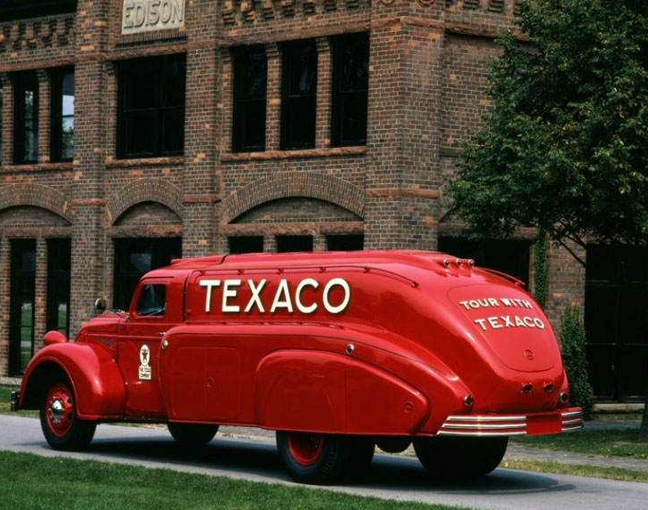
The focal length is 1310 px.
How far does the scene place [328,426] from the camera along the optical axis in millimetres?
13075

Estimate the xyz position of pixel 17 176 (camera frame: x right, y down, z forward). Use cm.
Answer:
(-680, -174, 2909)

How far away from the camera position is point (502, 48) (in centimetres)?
2336

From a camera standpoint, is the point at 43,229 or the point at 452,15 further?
the point at 43,229

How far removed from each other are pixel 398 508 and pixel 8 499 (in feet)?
11.1

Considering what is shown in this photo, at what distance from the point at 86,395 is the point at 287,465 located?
319 cm

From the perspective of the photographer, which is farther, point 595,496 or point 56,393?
point 56,393

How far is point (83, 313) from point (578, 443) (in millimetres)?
11924

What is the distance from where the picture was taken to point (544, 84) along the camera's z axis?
62.4 ft

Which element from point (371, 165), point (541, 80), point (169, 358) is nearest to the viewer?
point (169, 358)

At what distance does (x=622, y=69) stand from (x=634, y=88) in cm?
30

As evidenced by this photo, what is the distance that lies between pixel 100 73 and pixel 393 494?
16.6m

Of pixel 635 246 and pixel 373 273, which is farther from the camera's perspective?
pixel 635 246

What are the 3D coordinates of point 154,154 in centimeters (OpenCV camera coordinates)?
(-344, -204, 2659)

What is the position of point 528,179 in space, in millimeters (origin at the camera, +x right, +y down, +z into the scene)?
(2846, -1054, 18318)

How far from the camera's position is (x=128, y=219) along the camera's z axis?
88.2 ft

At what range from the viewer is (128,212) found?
88.3 feet

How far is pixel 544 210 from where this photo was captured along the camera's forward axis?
18.7 meters

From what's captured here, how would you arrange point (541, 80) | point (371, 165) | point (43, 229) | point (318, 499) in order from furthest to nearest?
point (43, 229) > point (371, 165) > point (541, 80) > point (318, 499)

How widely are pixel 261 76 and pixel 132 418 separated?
1081 cm

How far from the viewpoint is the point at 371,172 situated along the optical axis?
2262 centimetres

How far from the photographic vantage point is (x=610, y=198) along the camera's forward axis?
17.6 meters

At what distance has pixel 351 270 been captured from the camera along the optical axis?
13.5m
